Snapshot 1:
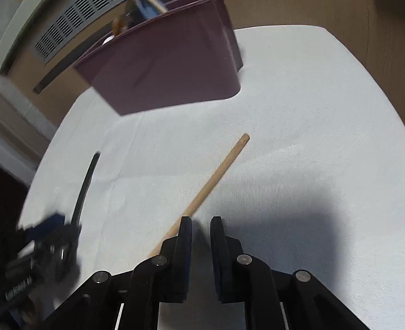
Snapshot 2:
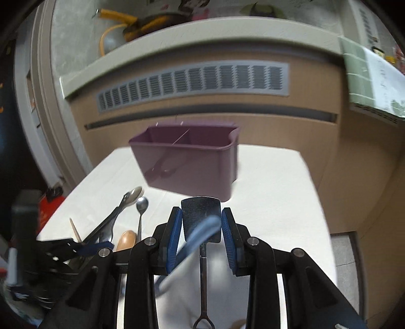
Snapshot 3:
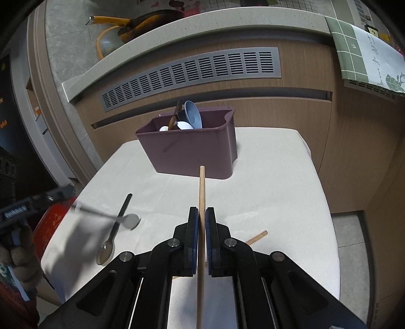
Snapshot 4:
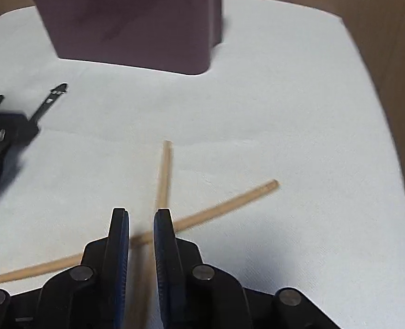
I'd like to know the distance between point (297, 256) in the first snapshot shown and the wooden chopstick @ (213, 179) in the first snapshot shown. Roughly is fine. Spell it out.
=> eighty-one millimetres
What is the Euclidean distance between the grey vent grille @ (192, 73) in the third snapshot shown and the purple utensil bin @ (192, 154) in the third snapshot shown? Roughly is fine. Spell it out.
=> two hundred thirty-six millimetres
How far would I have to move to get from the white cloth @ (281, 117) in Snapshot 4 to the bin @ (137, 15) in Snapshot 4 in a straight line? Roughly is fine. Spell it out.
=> one hundred forty-one millimetres
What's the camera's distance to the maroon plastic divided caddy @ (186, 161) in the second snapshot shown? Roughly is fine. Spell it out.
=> two hundred twenty-seven millimetres
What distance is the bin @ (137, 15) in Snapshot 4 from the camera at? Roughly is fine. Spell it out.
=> two hundred seven millimetres
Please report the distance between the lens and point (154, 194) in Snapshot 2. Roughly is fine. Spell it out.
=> two hundred ninety-four millimetres
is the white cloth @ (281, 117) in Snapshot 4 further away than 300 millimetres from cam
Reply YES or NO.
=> NO
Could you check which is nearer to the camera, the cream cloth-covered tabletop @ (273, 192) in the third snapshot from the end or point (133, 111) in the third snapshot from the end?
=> the cream cloth-covered tabletop @ (273, 192) in the third snapshot from the end
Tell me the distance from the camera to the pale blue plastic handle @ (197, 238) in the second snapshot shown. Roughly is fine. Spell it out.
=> one hundred eleven millimetres
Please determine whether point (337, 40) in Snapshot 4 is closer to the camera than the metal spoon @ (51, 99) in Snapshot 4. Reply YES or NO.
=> NO
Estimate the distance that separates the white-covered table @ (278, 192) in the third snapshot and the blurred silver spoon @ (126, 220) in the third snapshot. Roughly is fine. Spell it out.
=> two hundred seventy-one millimetres
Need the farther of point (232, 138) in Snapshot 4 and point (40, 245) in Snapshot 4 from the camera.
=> point (232, 138) in Snapshot 4
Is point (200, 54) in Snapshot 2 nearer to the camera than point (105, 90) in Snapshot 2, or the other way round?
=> point (200, 54) in Snapshot 2
